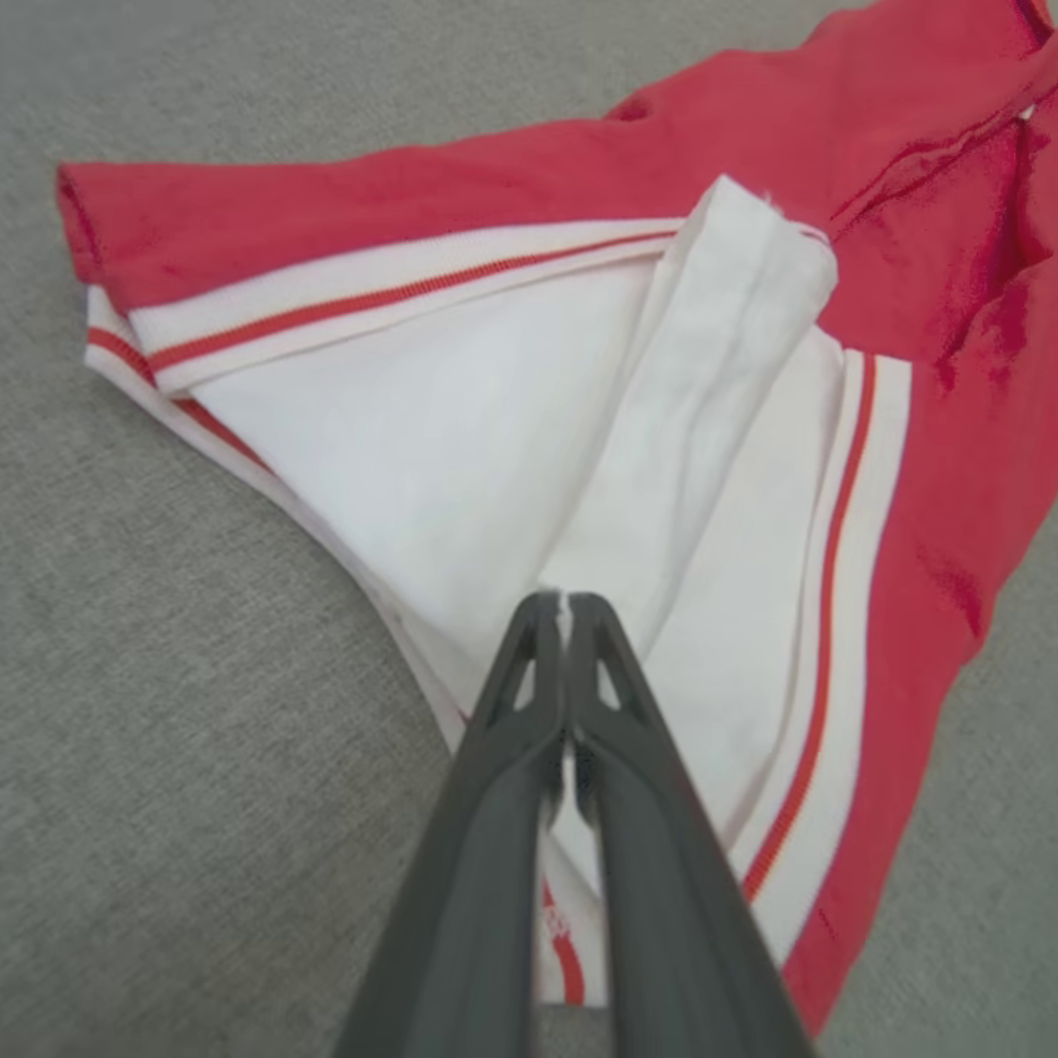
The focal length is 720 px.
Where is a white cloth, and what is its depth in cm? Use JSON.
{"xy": [465, 485], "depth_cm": 14.3}
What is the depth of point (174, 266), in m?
0.133
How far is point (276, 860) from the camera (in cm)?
11.8
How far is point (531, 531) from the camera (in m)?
0.143
